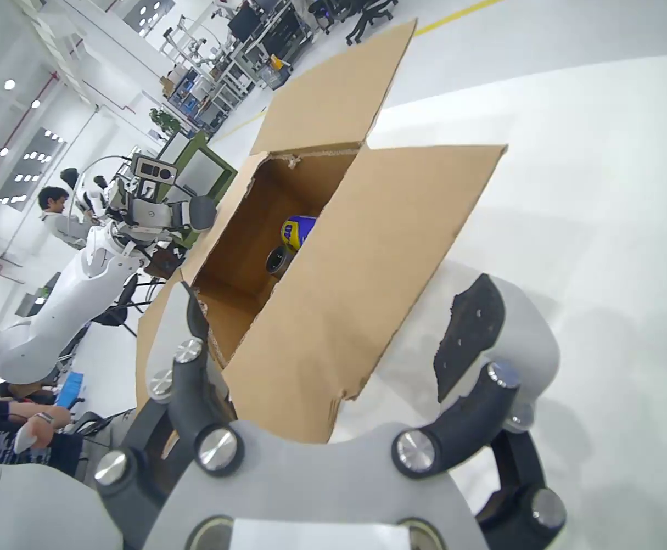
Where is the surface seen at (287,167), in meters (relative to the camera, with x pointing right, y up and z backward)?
(-0.071, 0.161, -0.391)

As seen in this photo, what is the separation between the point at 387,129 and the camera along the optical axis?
0.49 metres

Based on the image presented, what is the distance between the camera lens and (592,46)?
94.4 cm

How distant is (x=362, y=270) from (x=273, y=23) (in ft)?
17.30

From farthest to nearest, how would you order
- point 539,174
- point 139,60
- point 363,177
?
point 139,60 > point 539,174 > point 363,177

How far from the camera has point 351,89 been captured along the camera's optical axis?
9.73 inches

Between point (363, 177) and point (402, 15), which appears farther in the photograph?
point (402, 15)

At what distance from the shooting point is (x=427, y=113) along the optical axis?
431mm

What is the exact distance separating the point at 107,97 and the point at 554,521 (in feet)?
26.89

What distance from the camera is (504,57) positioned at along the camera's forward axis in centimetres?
126.6

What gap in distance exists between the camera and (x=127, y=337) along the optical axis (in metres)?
3.11

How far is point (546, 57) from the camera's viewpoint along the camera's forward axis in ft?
3.55

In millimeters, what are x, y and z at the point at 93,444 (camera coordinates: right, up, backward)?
(-826, -585, -824)

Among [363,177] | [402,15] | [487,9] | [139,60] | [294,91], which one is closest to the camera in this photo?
[363,177]

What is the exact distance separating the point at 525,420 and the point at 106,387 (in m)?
4.06

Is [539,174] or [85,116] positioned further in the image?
[85,116]

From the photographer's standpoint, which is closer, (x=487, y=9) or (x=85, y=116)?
(x=487, y=9)

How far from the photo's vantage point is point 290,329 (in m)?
0.18

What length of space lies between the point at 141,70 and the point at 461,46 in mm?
6642

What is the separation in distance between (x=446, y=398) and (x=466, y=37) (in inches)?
91.10

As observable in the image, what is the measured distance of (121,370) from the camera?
2771mm

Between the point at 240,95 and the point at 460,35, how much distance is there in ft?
15.68

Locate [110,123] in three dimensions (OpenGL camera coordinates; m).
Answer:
(-4.920, 3.311, -5.306)
